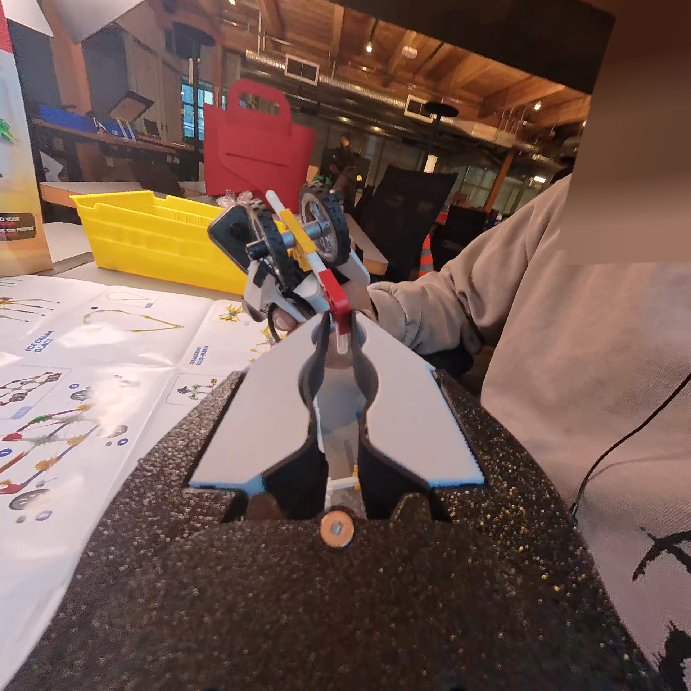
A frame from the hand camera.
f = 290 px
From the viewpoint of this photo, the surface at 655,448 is 17.5 centimetres away.
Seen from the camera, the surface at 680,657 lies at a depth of 14.3 centimetres.
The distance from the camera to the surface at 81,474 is 19.2 centimetres.
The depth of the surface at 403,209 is 123.1 centimetres.
